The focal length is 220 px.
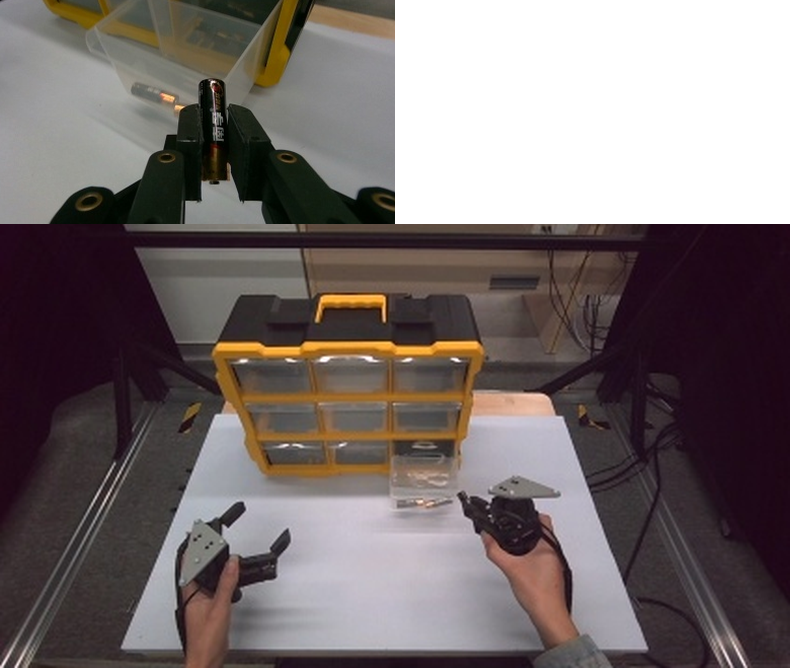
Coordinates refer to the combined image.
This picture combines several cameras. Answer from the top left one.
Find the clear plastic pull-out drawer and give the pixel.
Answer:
(184, 53)

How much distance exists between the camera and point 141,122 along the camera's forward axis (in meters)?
0.238

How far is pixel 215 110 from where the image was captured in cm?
9.6

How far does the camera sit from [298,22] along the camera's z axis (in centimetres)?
23.9

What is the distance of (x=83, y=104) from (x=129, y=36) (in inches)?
4.26

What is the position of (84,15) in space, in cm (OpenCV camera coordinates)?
(-17.3, -14.8, 33.2)

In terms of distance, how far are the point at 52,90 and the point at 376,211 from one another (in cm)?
32.0

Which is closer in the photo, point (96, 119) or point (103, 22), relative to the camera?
point (103, 22)

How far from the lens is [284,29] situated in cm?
19.0

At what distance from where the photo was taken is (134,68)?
156 millimetres

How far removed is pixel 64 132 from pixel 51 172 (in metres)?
0.045

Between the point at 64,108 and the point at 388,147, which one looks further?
the point at 64,108

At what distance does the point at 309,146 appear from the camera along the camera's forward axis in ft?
0.694

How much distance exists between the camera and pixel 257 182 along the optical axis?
0.253ft

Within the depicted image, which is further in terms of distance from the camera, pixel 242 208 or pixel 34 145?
pixel 34 145

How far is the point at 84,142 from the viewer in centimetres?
22.6

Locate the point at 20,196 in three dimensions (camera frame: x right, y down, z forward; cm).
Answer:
(-15.9, 7.6, 19.6)

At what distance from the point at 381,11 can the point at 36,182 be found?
6.694 feet
